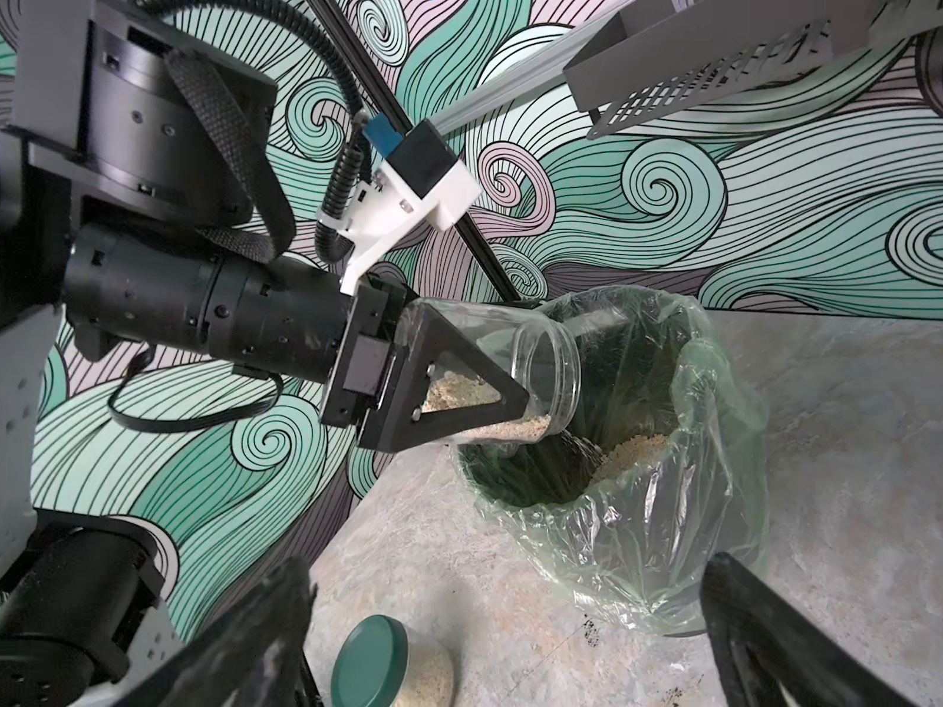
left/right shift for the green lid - 125 millimeters left
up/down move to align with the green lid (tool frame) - 343 millimeters down
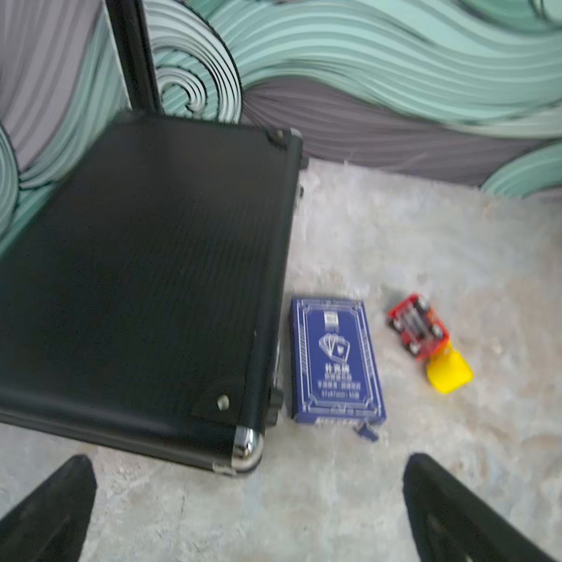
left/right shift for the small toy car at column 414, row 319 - 131 millimeters right
